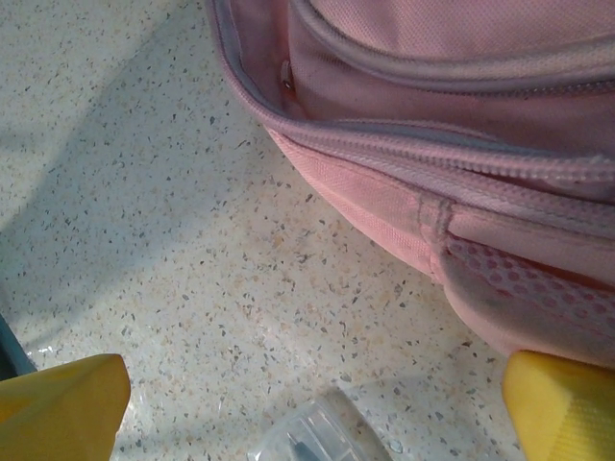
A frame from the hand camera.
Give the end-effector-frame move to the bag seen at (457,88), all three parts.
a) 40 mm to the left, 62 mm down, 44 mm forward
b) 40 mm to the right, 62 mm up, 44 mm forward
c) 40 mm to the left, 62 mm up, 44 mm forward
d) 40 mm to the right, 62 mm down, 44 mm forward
b
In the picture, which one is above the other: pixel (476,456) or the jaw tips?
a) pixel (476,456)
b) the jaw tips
b
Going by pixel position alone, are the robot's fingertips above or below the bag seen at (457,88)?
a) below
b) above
a
